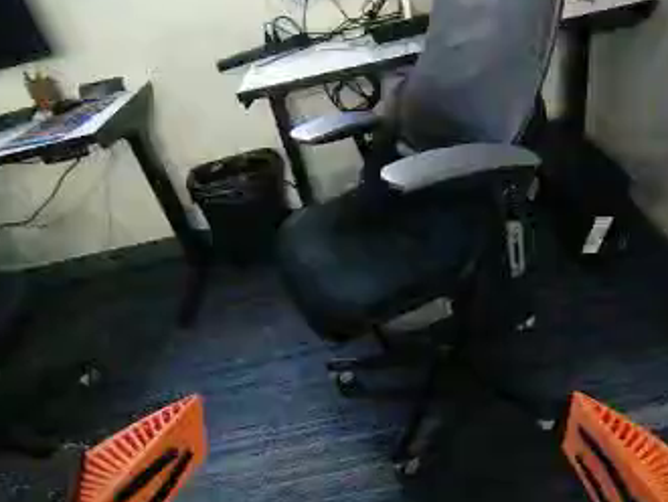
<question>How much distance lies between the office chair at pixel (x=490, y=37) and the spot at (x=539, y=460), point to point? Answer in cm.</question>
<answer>92.2 cm</answer>
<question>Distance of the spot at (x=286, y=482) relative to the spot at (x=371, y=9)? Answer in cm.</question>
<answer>161.5 cm</answer>
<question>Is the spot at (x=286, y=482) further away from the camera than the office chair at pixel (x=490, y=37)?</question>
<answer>yep</answer>
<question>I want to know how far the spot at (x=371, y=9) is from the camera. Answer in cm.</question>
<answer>182.5 cm</answer>
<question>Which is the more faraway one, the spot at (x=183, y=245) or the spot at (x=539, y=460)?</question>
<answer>the spot at (x=183, y=245)</answer>
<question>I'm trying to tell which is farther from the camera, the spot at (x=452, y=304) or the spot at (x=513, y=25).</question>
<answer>the spot at (x=452, y=304)</answer>
